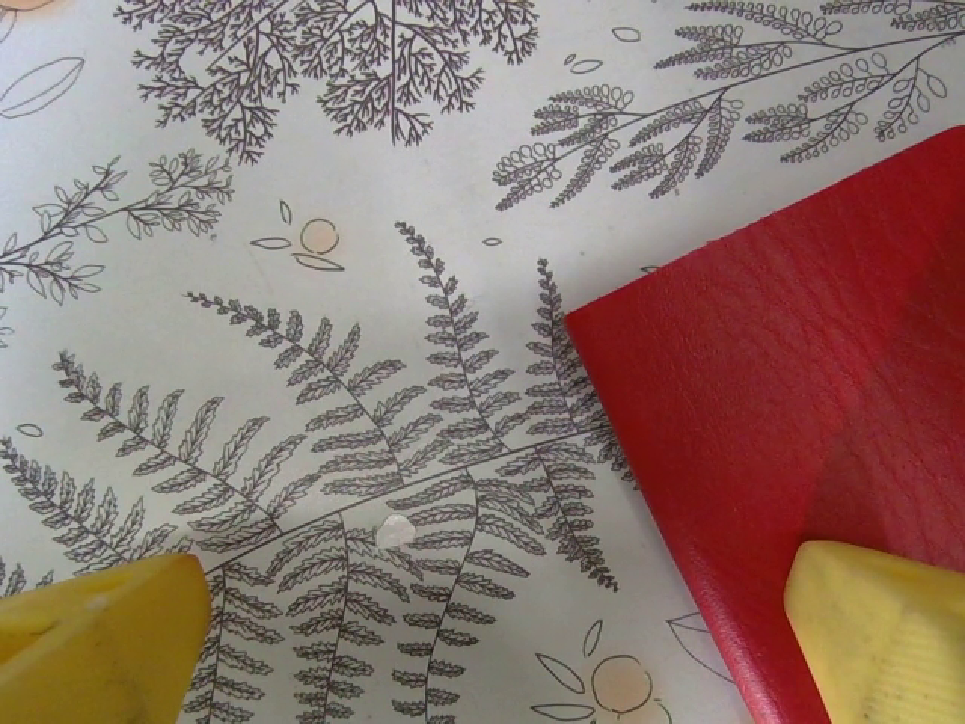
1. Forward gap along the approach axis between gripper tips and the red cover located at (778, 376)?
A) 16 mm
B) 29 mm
A
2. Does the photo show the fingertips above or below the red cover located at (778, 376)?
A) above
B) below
B
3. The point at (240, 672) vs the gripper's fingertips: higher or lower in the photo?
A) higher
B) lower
B
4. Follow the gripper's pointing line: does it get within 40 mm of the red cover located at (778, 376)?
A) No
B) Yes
A
